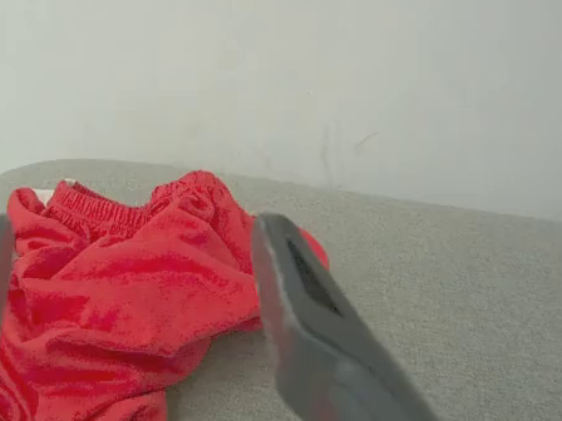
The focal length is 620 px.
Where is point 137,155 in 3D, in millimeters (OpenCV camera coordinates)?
(-165, -62, 700)

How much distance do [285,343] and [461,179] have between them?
0.612 meters

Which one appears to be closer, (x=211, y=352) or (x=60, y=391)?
(x=60, y=391)

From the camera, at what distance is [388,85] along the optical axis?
0.625 metres

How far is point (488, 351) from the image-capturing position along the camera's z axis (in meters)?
0.355

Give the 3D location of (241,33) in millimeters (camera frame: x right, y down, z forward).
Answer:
(-39, -177, 612)

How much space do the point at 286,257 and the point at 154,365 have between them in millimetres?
199

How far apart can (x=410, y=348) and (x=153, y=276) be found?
0.142m

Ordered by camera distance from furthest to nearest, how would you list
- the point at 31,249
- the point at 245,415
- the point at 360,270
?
the point at 360,270
the point at 31,249
the point at 245,415

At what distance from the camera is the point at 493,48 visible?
1.953ft

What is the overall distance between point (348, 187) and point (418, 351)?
0.353 m

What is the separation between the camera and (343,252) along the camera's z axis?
1.408ft

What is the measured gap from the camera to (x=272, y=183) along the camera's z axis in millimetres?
516

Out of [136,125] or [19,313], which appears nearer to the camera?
[19,313]

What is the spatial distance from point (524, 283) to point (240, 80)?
0.339m

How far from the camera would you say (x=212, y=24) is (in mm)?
610

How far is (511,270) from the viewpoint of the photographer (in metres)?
0.433

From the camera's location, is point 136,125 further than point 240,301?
Yes

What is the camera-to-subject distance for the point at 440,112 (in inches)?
24.96

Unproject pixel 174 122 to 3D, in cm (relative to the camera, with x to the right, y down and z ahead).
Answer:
(-11.6, -9.7, 67.4)

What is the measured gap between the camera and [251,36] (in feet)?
2.011

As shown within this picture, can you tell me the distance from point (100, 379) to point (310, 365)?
20.7cm

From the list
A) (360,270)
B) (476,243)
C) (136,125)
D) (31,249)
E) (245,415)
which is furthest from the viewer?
(136,125)
